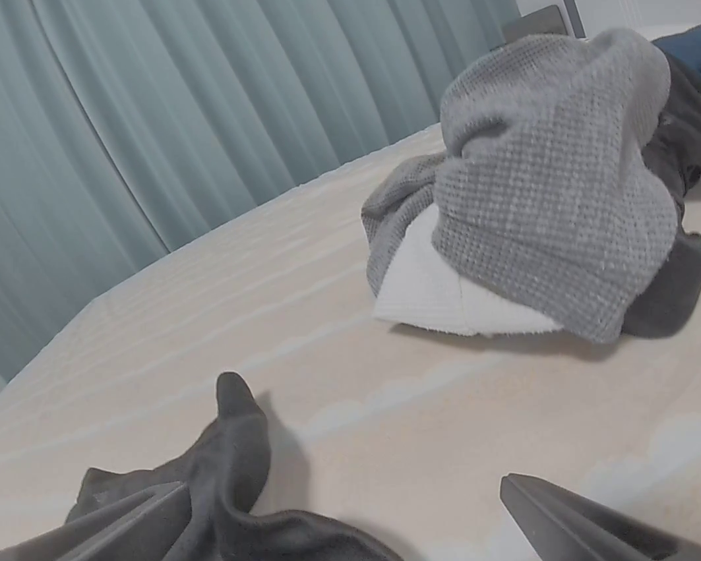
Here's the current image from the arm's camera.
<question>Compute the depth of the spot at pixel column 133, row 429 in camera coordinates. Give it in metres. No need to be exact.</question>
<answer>0.21 metres</answer>
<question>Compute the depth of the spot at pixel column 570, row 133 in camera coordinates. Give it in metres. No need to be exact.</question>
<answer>0.10 metres</answer>
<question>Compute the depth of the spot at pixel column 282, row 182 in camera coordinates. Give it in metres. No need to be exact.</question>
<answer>1.32 metres</answer>
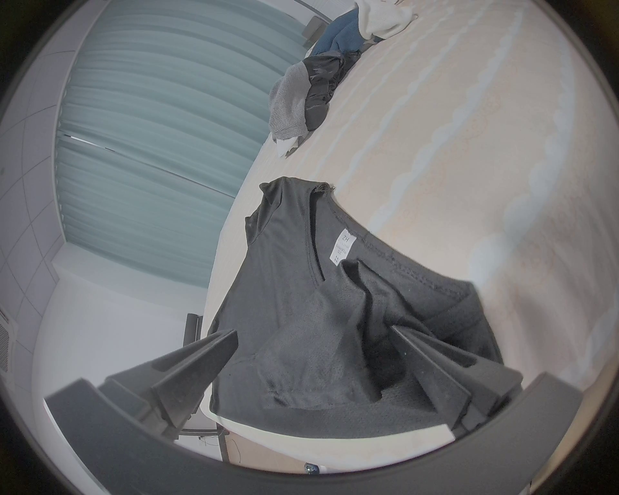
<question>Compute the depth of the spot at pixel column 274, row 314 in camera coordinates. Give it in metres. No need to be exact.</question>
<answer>0.20 metres</answer>
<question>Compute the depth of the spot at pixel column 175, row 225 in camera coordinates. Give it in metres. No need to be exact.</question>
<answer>1.61 metres</answer>
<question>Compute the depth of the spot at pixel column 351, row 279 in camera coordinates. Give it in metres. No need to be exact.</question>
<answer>0.12 metres</answer>
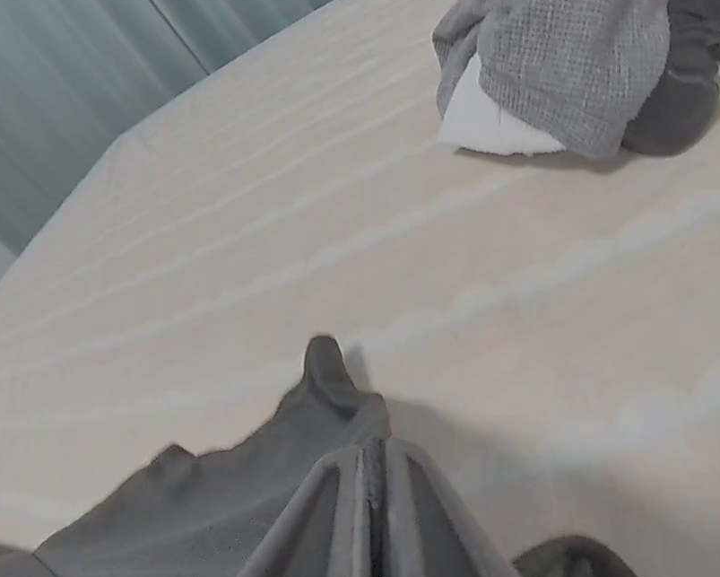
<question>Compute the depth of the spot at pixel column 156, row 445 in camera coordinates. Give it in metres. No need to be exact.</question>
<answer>0.26 metres</answer>
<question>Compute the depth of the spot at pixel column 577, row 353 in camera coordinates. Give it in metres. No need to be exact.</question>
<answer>0.17 metres</answer>
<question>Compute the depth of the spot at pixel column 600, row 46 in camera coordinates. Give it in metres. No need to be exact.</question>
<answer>0.17 metres</answer>
